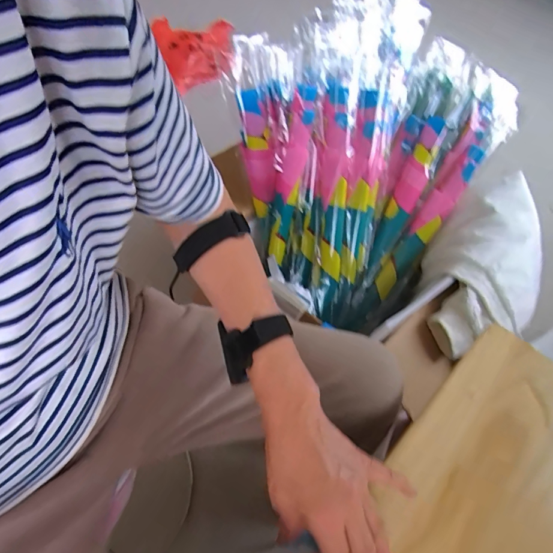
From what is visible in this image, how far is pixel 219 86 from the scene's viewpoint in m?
0.725

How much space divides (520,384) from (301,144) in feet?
1.819

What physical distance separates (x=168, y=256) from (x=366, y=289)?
1.489 ft

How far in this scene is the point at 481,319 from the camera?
0.675 meters

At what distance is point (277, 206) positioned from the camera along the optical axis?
0.817 metres

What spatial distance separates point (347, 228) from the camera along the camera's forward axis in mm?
844

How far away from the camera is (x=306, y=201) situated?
85.8 cm

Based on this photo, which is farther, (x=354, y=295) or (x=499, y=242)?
(x=354, y=295)

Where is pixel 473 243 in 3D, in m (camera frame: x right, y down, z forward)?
(0.383, -0.062, 0.738)

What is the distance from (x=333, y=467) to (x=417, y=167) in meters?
0.722

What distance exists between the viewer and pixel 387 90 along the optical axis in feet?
2.657

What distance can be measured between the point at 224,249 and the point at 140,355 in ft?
0.577

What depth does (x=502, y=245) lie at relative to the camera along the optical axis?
746mm

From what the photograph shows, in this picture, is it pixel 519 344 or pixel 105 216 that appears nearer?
pixel 105 216

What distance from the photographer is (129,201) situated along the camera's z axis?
0.855ft

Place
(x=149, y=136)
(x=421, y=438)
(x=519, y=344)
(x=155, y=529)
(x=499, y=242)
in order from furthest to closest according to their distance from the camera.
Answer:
(x=499, y=242), (x=155, y=529), (x=519, y=344), (x=421, y=438), (x=149, y=136)

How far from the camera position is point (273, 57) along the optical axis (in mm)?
739

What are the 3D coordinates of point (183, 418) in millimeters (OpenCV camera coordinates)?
(-103, 158, 409)

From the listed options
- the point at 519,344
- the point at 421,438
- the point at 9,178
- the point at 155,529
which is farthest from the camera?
the point at 155,529

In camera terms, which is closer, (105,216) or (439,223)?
(105,216)

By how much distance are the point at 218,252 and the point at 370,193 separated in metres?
0.563

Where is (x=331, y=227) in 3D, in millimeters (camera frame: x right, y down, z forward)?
(119, -106, 828)

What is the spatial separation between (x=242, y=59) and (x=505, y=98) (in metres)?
0.569
